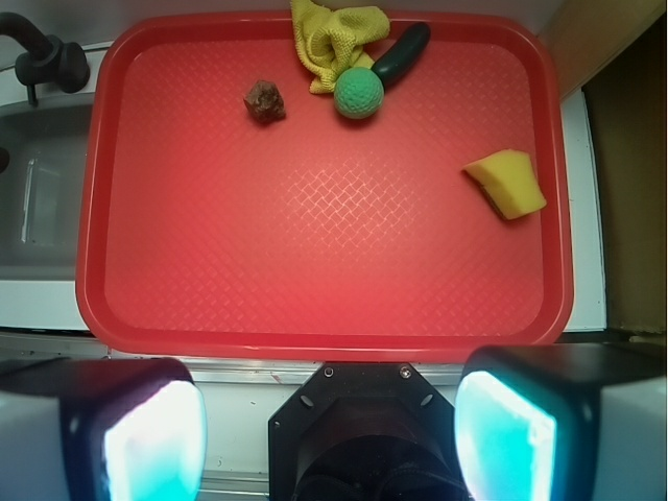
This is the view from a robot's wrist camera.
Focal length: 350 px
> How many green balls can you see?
Just one.
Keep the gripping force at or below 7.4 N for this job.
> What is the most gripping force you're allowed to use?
I'm allowed to use at most 7.4 N of gripping force.
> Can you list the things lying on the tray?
I can see a yellow cloth, a textured green ball, a dark elongated object, a small brown lump and a yellow wedge-like piece.
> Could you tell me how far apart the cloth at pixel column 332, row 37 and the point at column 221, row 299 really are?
Approx. 0.230 meters.
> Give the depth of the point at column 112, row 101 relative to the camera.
Approx. 0.306 meters.
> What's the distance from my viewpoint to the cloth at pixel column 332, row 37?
Approx. 0.263 meters.
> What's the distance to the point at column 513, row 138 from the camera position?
Approx. 0.296 meters.
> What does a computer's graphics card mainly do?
It mainly does the calculations needed to draw images and video on a screen.
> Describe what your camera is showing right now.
I'm looking down at a red tray with a few small objects near its top and right side, next to a grey sink with a dark tap, with parts of my gripper at the bottom of the view.
